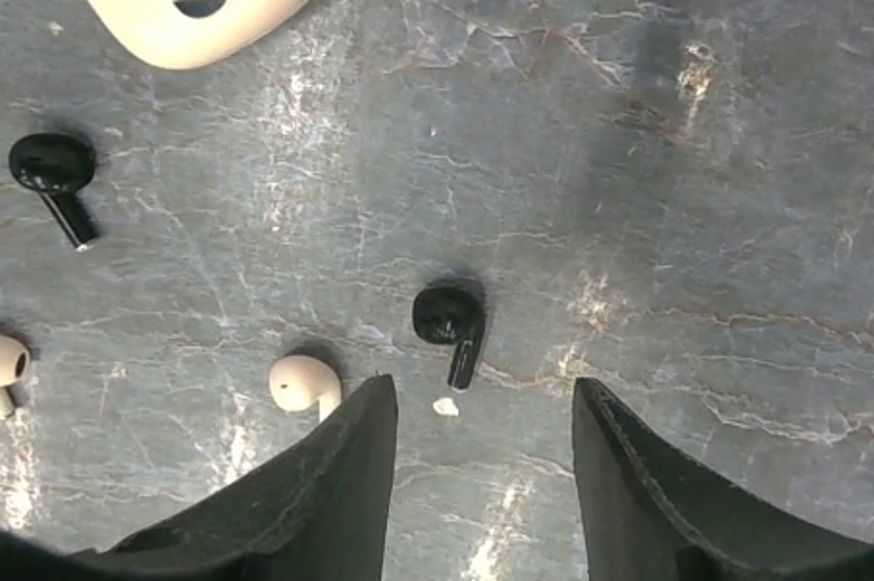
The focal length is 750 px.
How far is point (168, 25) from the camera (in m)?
0.152
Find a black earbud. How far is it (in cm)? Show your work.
Pixel: (54, 166)
Opposite edges: (44, 201), (94, 158)
Size in pixels = sqrt((94 - 44)^2 + (201 - 158)^2) = 66 px
Physical size: about 1.7 cm
Distance = focal length * physical size / size in pixels = 750 * 1.7 / 66 = 19.3 cm
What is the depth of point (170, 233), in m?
0.198
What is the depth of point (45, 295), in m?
0.212
